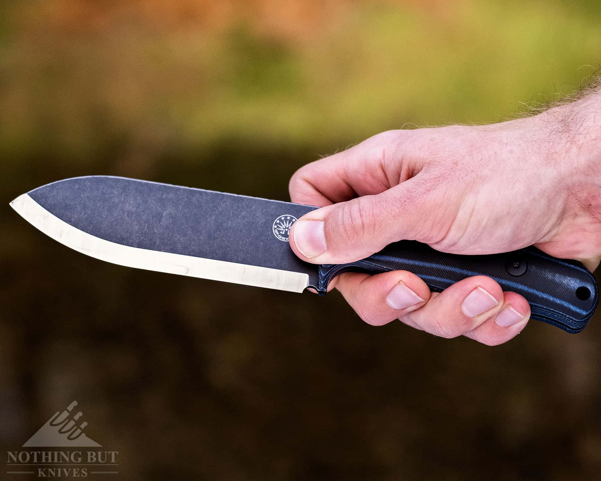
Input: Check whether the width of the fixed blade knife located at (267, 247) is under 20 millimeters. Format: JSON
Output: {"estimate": false}
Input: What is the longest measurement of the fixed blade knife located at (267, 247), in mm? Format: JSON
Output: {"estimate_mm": 250}
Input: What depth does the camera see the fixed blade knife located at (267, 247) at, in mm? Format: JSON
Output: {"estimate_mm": 327}
